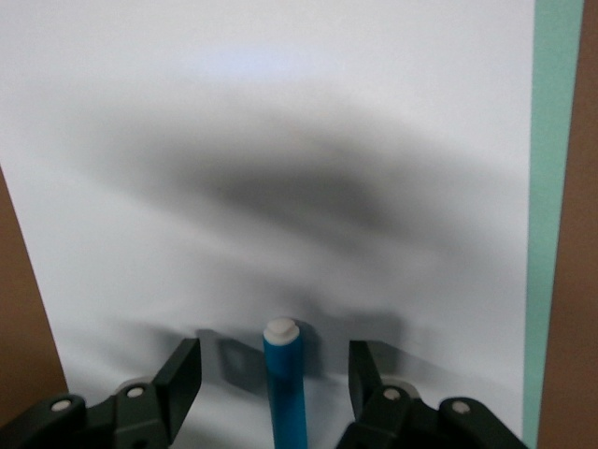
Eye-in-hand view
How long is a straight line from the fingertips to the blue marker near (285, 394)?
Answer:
Approximately 1.6 centimetres
